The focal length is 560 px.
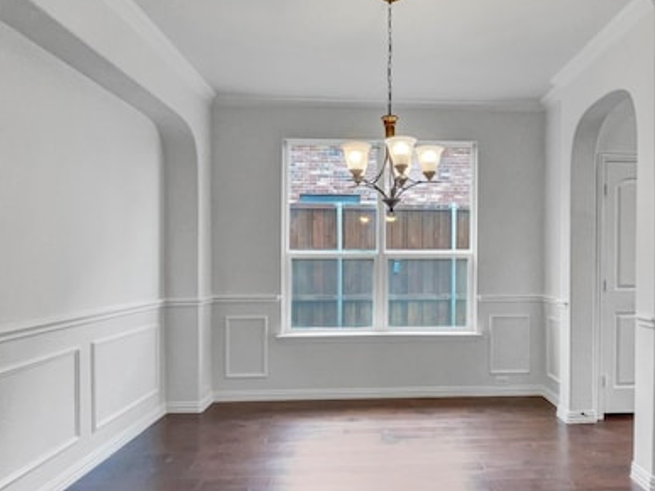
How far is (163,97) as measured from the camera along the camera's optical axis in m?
3.95

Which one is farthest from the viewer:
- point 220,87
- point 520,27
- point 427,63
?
point 220,87

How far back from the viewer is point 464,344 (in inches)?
197

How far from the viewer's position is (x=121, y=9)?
3250 millimetres

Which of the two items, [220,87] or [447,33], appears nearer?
[447,33]

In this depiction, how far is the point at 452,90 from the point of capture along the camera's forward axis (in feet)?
15.3

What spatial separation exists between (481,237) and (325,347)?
5.67 ft

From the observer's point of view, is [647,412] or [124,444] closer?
[647,412]

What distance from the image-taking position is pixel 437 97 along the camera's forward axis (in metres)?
4.84

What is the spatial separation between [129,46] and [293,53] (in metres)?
1.06

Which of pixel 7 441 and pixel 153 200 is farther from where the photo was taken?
pixel 153 200

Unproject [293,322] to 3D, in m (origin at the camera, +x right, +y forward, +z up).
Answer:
(-0.29, 5.19, -0.71)

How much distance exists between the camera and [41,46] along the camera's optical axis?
3060 mm

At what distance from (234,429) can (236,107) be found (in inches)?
107

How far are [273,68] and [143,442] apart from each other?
2.82m

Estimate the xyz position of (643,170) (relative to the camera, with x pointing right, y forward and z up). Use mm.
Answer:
(1760, 2969, 420)

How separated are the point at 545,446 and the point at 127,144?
352cm

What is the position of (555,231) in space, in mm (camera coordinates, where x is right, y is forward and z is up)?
(1970, 4660, 124)

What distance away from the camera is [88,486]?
10.7 ft

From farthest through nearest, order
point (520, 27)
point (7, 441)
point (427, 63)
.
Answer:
point (427, 63), point (520, 27), point (7, 441)

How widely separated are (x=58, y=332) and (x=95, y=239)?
2.18 feet

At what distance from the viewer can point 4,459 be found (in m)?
2.77

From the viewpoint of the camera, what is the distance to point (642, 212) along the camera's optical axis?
2.99 metres
